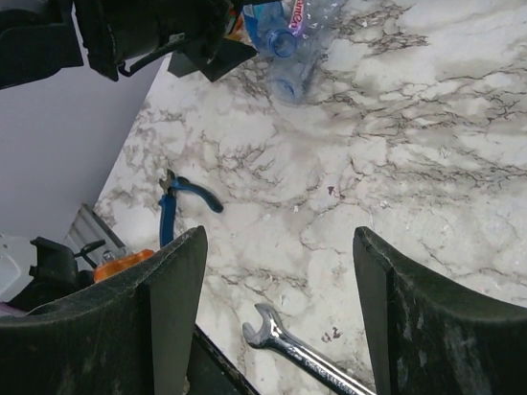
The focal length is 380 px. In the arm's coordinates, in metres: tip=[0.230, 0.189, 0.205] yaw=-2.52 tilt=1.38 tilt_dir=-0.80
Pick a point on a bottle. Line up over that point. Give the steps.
Bottle: pixel (319, 0)
Spot straight below the gripper: (440, 297)
Gap right in the picture: about -0.064 m
Gap up in the picture: about 0.342 m
Picture right, in the arm's axes = (cos(yaw), sin(yaw)) = (cos(-2.52), sin(-2.52)) = (-0.813, -0.582)
Picture up, in the arm's axes = (-sin(yaw), cos(yaw)) = (0.582, -0.813)
Move = gap right * picture right + gap up * picture up = -0.064 * (-0.813, -0.582) + 0.342 * (0.582, -0.813) = (0.251, -0.241) m
New position = tip + move = (0.230, 0.189) + (0.251, -0.241) = (0.481, -0.052) m
Distance to move = sqrt(0.251^2 + (-0.241)^2) = 0.348 m
Lined up to begin with (within 0.02 m)? 0.348 >= 0.02, so no
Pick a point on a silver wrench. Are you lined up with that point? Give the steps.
Silver wrench: pixel (274, 336)
Spot straight below the gripper: (440, 297)
Gap right in the picture: about -0.162 m
Gap up in the picture: about -0.020 m
Picture right, in the arm's axes = (cos(yaw), sin(yaw)) = (cos(-2.52), sin(-2.52)) = (-0.813, -0.582)
Picture up, in the arm's axes = (-sin(yaw), cos(yaw)) = (0.582, -0.813)
Move = gap right * picture right + gap up * picture up = -0.162 * (-0.813, -0.582) + (-0.020) * (0.582, -0.813) = (0.120, 0.111) m
New position = tip + move = (0.230, 0.189) + (0.120, 0.111) = (0.350, 0.300) m
Distance to move = sqrt(0.120^2 + 0.111^2) = 0.163 m
Lined up (within 0.02 m)? 0.163 >= 0.02, so no
